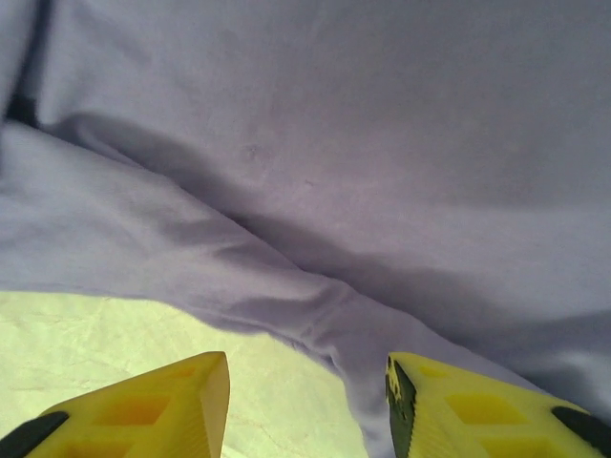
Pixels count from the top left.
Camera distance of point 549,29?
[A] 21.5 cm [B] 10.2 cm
[B]
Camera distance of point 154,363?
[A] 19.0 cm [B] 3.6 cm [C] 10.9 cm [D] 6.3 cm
[A]
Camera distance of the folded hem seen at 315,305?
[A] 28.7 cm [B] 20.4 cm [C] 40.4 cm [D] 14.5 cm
[D]
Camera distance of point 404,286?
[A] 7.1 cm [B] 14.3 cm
[B]
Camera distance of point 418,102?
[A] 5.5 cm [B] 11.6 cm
[B]
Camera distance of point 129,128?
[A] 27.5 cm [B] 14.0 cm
[B]
